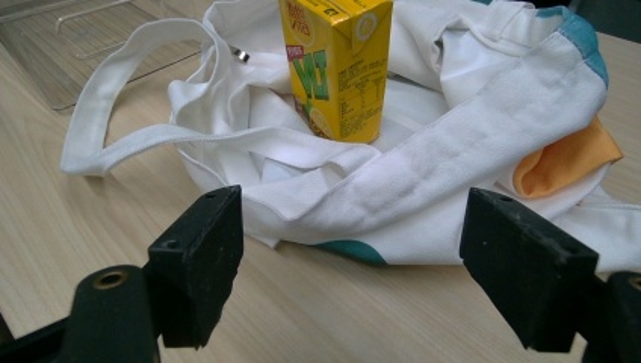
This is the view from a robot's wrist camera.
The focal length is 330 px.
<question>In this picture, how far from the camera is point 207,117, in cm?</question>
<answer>It's roughly 22.4 centimeters from the lens.</answer>
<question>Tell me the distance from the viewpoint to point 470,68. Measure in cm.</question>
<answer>Roughly 25.2 centimeters from the viewpoint.</answer>
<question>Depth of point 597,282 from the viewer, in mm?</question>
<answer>That's 64 millimeters.</answer>
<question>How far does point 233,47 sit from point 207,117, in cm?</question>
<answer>Approximately 10.9 centimeters.</answer>
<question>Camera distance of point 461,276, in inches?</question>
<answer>About 7.5 inches.</answer>
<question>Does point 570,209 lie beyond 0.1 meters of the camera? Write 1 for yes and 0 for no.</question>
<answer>1</answer>
